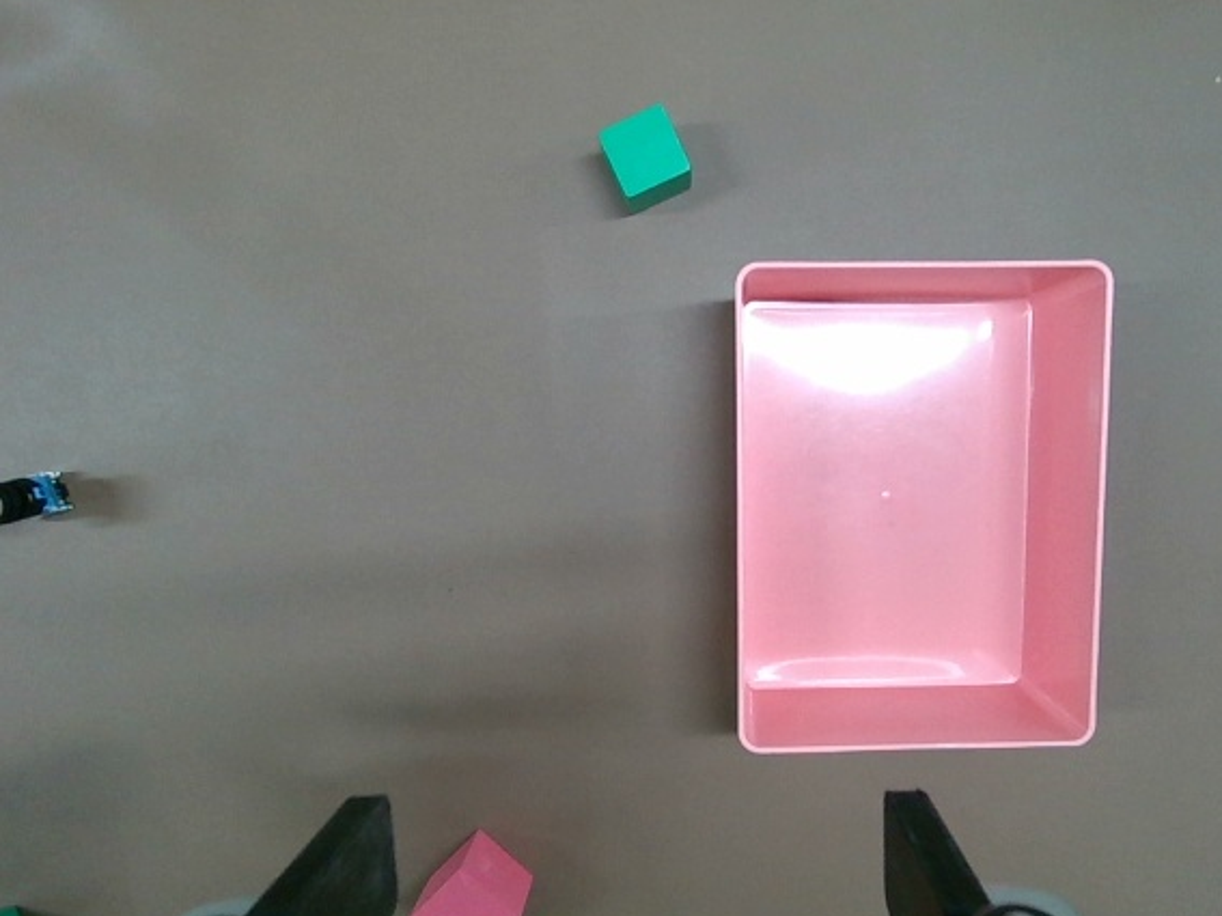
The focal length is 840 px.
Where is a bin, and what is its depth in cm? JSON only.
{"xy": [889, 509], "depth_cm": 64.4}
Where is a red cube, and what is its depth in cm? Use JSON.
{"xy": [470, 897], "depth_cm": 60.8}
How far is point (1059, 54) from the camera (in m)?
0.607
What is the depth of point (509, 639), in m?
0.655
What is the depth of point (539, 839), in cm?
67.4
